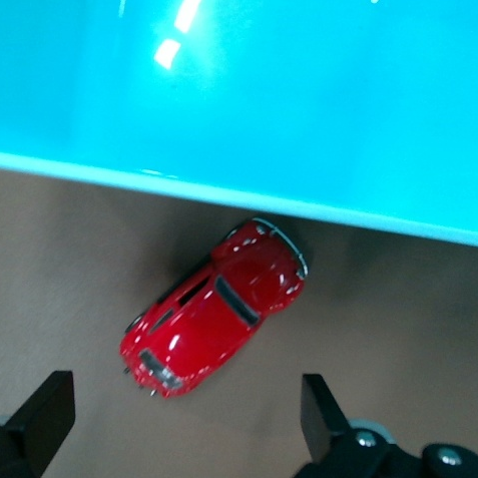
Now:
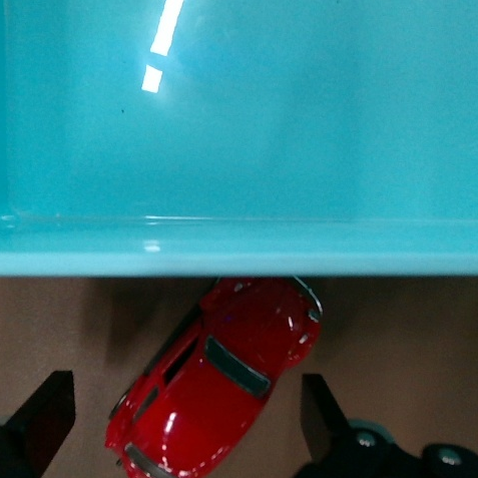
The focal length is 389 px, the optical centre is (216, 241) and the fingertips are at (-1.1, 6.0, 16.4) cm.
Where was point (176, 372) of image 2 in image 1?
[189, 299]
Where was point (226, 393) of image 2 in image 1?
[227, 320]
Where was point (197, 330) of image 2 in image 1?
[210, 270]
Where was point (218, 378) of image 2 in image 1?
[223, 306]
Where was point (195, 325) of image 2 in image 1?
[208, 267]
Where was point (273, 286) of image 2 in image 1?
[272, 246]
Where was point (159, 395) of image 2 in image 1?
[173, 315]
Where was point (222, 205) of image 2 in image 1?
[247, 170]
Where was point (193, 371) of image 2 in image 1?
[202, 300]
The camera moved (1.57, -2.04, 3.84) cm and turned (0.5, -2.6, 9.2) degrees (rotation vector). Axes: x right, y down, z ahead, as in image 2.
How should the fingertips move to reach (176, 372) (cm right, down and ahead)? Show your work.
Match in image 1: (189, 299)
Lens distortion: small
Corrected for the turn = (189, 299) rotated by (-0.5, 2.6, -9.2) degrees = (216, 305)
Disparity in y = 305 - 372 = -67 px
Pixels from centre = 305 - 241 = 64 px
Depth = (focal length · move down - pixels from centre · move ahead) / disparity = (389 · (-2.04) - 64 · 3.84) / (-67) = (-793.56 - 245.76) / (-67) = -1039.32 / (-67) = 15.5 cm
Right of the camera = (x - centre x) · depth / focal length = (176 - 216) · 15.5 / 389 = -1.6 cm
Down from the camera = (y - centre y) · depth / focal length = (372 - 241) · 15.5 / 389 = 5.2 cm
Offset = (right, down, depth) - fingertips = (-1.6, 5.2, 15.5) - (-1.1, 6.0, 16.4) = (-0.5, -0.8, -0.9) cm
If I closed now, would that point be between the fingertips? yes
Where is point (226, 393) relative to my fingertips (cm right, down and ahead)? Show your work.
Match in image 1: (227, 320)
Lens distortion: small
Corrected for the turn = (227, 320) rotated by (-0.5, 2.6, -9.2) degrees = (258, 320)
Disparity in y = 320 - 393 = -73 px
Pixels from centre = 320 - 241 = 79 px
Depth = (focal length · move down - pixels from centre · move ahead) / disparity = (389 · (-2.04) - 79 · 3.84) / (-73) = (-793.56 - 303.36) / (-73) = -1096.92 / (-73) = 15.0 cm
Right of the camera = (x - centre x) · depth / focal length = (226 - 216) · 15.0 / 389 = 0.4 cm
Down from the camera = (y - centre y) · depth / focal length = (393 - 241) · 15.0 / 389 = 5.9 cm
Offset = (right, down, depth) - fingertips = (0.4, 5.9, 15.0) - (-1.1, 6.0, 16.4) = (1.5, -0.1, -1.4) cm
If I closed now, would that point be between the fingertips? yes
